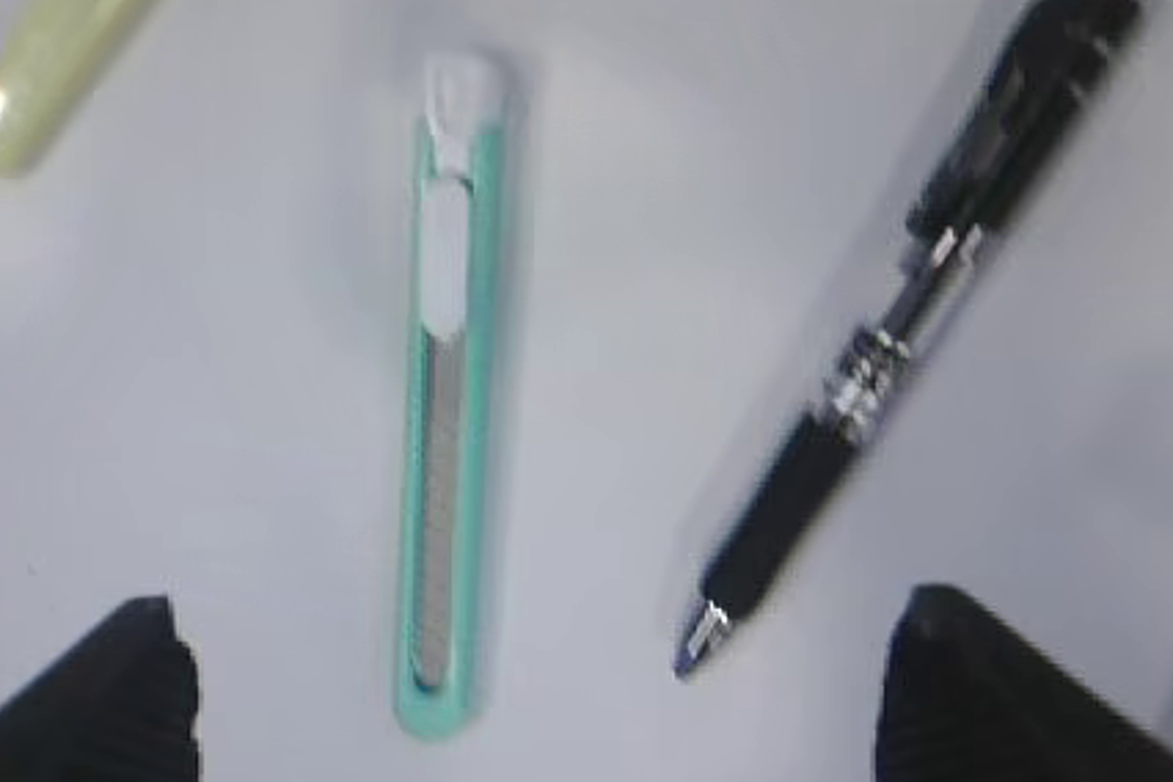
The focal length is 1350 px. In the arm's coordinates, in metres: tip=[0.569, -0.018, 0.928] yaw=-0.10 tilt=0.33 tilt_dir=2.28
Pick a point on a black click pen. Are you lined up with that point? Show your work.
Black click pen: at (907, 329)
Where the gripper would land: (689, 341)
Offset right in the picture ≈ 0.038 m
Offset up in the picture ≈ 0.005 m
Picture right, in the arm's axes = (cos(yaw), sin(yaw)) = (cos(-0.10), sin(-0.10)) = (0.995, -0.100)
Picture up, in the arm's axes = (-sin(yaw), cos(yaw)) = (0.100, 0.995)
Move = offset right · picture right + offset up · picture up = 0.038 · (0.995, -0.100) + 0.005 · (0.100, 0.995) = (0.038, 0.001) m
Target = tip + move = (0.569, -0.018) + (0.038, 0.001) = (0.607, -0.017) m
Distance to move = √(0.038² + 0.001²) = 0.038 m
Lined up (within 0.02 m)? 0.038 ≥ 0.02, so no
